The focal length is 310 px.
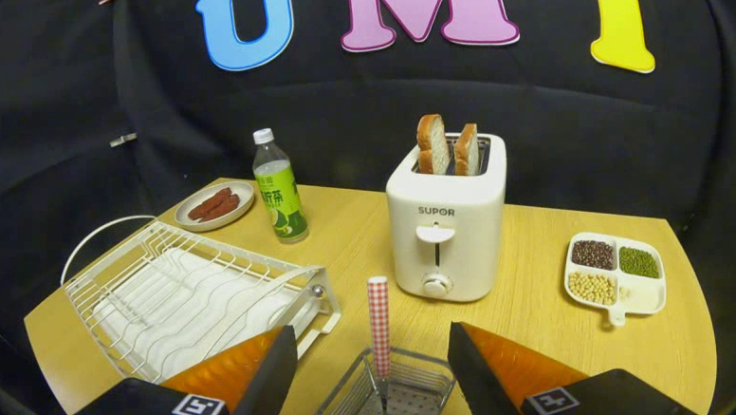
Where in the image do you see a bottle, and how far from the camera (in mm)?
(278, 188), 445 mm

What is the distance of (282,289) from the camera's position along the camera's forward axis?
395 millimetres

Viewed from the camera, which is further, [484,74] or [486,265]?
[484,74]

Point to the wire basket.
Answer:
[381,405]

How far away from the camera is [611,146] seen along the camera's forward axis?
467 millimetres

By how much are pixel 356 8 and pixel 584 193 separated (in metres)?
0.629

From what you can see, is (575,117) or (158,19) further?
(158,19)

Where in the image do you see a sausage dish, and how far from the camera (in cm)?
(214, 205), 63.1 cm

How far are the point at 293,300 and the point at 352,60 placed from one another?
51.1cm

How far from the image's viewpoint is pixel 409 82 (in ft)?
1.769

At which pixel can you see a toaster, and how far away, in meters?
(445,229), 0.280 meters

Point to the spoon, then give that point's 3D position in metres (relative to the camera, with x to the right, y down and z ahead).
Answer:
(378, 348), at (0.007, 0.111, 0.194)

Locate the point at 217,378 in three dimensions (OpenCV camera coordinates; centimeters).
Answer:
(-5.5, 7.1, 8.6)

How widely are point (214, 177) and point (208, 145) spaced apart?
4.83 inches

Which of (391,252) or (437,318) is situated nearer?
(437,318)

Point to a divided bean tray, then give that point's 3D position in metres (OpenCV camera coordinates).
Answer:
(616,277), at (0.308, 0.100, 0.285)

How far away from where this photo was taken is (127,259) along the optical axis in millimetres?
511

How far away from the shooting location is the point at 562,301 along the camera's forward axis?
0.301m

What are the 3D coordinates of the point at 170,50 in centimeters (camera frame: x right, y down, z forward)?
(-59.0, -53.2, 66.4)

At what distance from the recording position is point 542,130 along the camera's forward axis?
50.6 cm

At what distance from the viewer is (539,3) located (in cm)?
36.7

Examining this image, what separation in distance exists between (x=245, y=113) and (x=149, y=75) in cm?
46.5

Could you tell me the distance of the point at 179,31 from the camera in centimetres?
61.7
